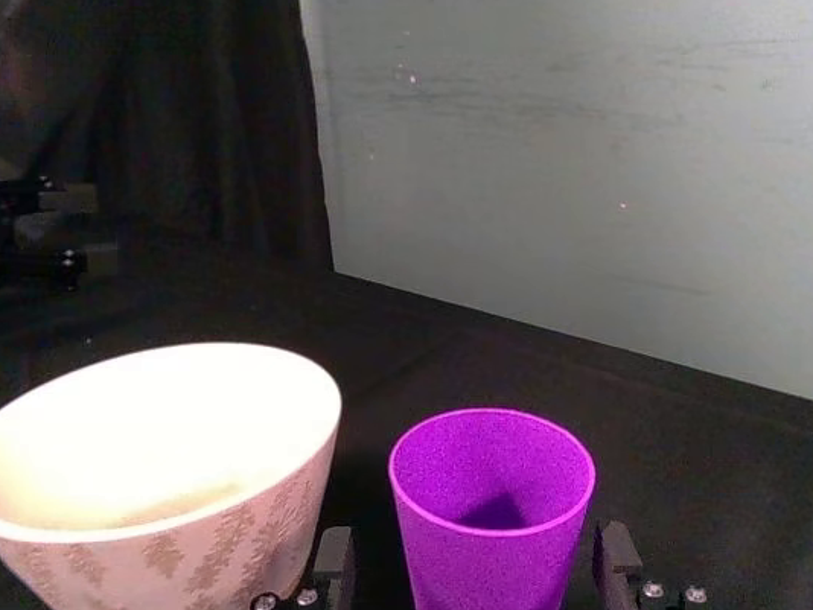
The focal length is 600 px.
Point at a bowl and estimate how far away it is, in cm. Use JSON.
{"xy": [148, 489], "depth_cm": 27.3}
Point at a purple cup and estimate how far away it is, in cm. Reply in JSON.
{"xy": [492, 482], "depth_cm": 22.0}
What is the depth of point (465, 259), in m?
0.866
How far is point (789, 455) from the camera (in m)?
0.321
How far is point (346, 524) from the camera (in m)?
0.281
